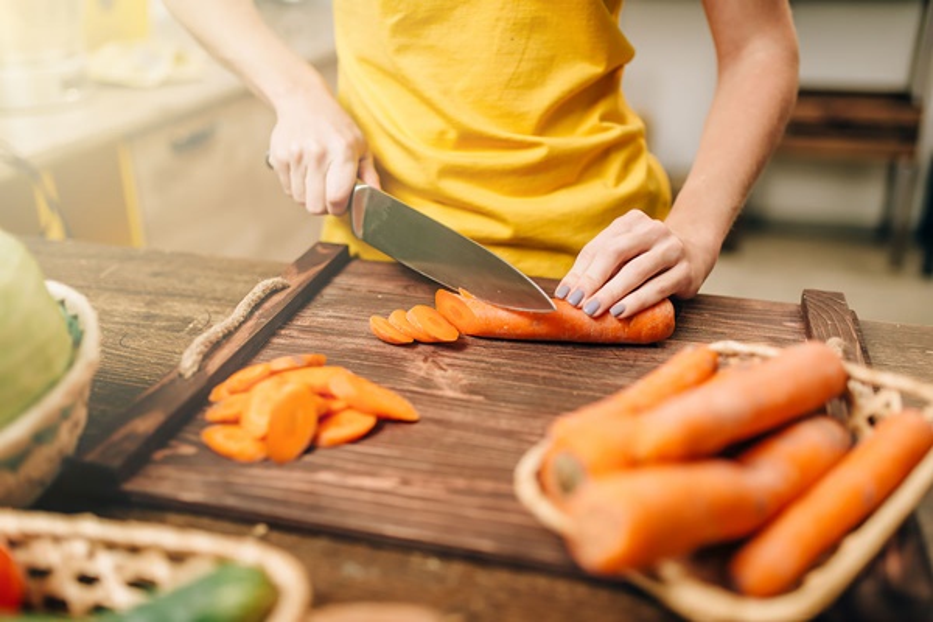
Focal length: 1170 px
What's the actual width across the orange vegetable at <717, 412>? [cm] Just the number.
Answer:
3.7
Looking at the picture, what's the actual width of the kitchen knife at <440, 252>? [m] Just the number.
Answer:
0.042
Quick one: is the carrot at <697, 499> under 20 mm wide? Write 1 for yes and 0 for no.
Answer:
0
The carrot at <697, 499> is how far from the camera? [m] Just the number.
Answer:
0.614
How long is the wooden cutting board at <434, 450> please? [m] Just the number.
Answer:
0.516
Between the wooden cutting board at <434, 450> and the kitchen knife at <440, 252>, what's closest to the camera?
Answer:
wooden cutting board
